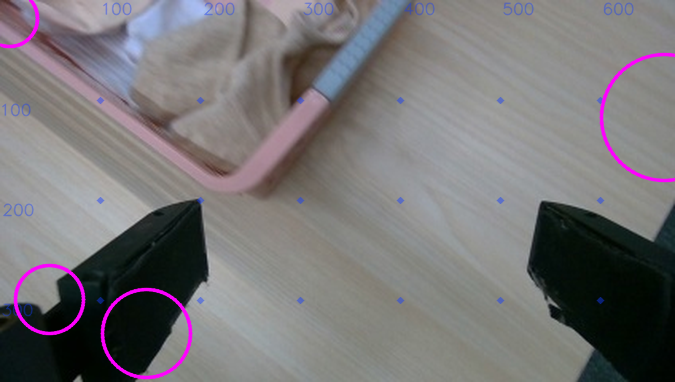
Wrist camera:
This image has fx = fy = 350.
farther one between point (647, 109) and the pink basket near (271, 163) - point (647, 109)
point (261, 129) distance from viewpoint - 187 mm
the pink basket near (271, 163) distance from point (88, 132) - 174 mm
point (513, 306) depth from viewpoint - 220 mm
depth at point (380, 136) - 242 mm
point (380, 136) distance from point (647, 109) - 193 mm
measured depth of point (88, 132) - 243 mm
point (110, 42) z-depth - 249 mm
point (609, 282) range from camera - 66 mm
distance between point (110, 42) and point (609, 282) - 310 mm
